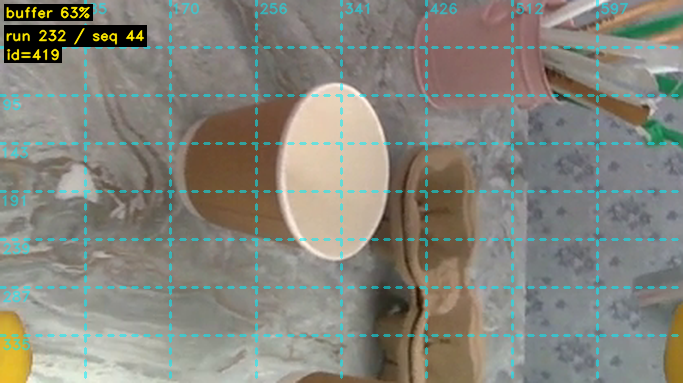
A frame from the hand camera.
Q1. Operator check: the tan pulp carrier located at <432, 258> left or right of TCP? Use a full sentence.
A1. To center on the tan pulp carrier located at <432, 258>, the arm must translate right.

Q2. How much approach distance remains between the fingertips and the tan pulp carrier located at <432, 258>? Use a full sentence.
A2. The remaining forward travel before the fingers are even with the tan pulp carrier located at <432, 258> is 33.1 centimeters.

